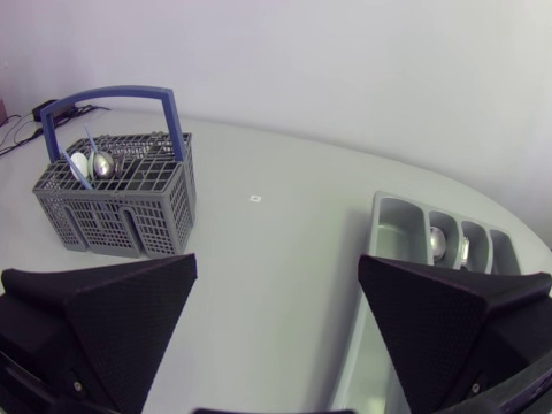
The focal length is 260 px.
Input: The organizer at <400, 224> is how far from the camera? Tell me briefly.
Output: Somewhere near 40cm.
Input: How much distance separates the camera from the spoon at <437, 240>? Tell me briefly.
Output: Roughly 35cm.
Input: What's farther from the viewpoint: point <100, 154> or point <357, 76>? Answer in a sentence.
Output: Point <357, 76> is further away.
Input: Assess if point <292, 305> is at a larger distance from the camera than point <370, 369>. (yes/no)
Output: Yes.
Input: Is point <391, 398> further away from the camera than point <493, 219>? (yes/no)
Output: No.
Input: What depth would a depth sensor at the camera report for point <321, 110>? Answer in a sentence.
Output: It's 59cm away.
